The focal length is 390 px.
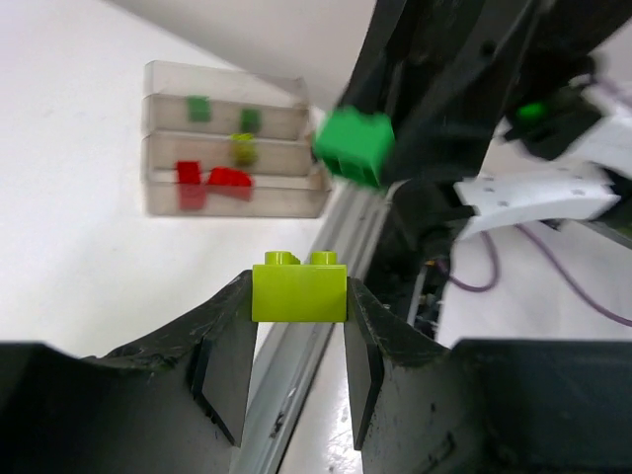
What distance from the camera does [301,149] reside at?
0.559 meters

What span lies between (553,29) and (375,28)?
117 millimetres

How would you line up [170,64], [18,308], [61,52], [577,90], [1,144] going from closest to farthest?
[577,90] < [18,308] < [1,144] < [170,64] < [61,52]

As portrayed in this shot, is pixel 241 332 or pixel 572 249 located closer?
pixel 241 332

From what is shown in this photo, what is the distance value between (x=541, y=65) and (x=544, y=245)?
1.554ft

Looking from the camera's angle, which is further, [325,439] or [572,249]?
[572,249]

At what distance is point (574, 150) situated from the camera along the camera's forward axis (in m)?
0.361

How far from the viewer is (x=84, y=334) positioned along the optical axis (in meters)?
0.373

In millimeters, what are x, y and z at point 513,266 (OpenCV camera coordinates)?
(312, 41, 612)

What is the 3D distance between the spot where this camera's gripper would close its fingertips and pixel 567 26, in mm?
232

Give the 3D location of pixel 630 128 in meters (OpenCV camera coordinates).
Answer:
(0.288, -0.102, 0.351)

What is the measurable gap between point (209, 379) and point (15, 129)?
564 millimetres

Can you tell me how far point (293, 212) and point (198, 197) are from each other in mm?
128

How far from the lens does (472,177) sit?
0.699 ft

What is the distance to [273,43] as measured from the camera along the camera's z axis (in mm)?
693

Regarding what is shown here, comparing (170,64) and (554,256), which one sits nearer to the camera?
(170,64)

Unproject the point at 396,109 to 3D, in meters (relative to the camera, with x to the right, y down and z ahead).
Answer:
(0.046, -0.075, 0.220)

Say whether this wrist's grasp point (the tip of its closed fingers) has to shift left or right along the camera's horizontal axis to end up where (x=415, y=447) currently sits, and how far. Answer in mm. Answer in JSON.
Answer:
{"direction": "right", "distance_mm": 21}

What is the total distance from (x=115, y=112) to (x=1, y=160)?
0.156 meters

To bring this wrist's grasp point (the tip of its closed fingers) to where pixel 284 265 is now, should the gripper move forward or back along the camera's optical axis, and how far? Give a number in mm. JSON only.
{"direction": "back", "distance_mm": 19}

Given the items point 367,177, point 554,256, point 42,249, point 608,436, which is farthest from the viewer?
point 554,256

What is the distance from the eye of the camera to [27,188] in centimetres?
44.3

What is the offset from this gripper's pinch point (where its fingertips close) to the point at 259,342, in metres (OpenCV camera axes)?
(-0.056, 0.094, 0.273)

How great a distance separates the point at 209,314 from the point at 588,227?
0.841 metres

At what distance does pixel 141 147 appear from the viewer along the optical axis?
52.7 cm

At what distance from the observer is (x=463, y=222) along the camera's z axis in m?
0.417

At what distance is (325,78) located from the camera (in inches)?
27.74
